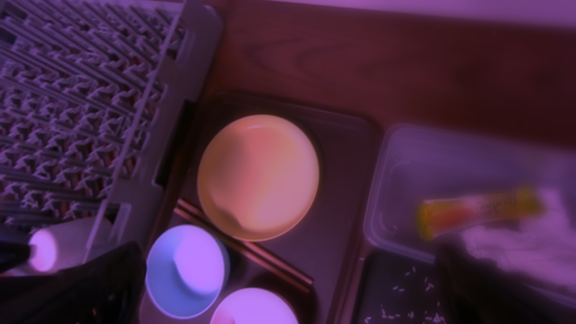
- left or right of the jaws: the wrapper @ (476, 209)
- right
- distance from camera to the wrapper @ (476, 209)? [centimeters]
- about 34.0 centimeters
